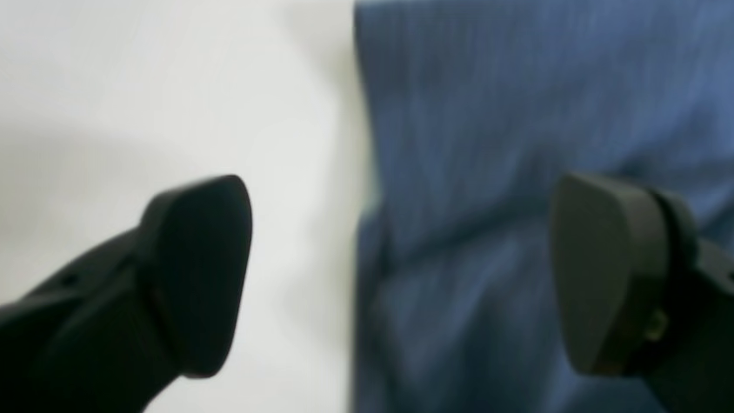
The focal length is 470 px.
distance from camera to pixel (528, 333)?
0.188 m.
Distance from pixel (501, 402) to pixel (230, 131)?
0.162 m.
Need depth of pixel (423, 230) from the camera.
0.200 m.
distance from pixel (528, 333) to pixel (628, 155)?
0.092 m.
